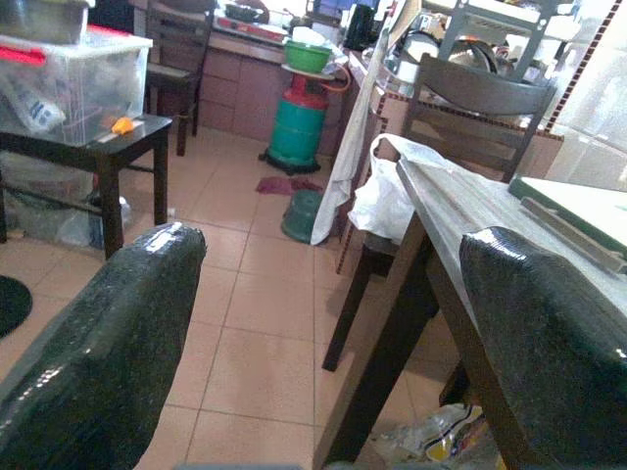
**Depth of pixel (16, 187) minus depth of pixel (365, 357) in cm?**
approximately 50.2 centimetres

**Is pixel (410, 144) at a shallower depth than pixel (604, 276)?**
no

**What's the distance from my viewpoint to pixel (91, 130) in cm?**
approximately 104.6 centimetres

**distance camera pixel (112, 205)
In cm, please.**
approximately 109.9 centimetres

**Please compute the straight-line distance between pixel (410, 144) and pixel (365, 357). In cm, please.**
approximately 70.0 centimetres

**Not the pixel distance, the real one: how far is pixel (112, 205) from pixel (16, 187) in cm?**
approximately 30.9 centimetres

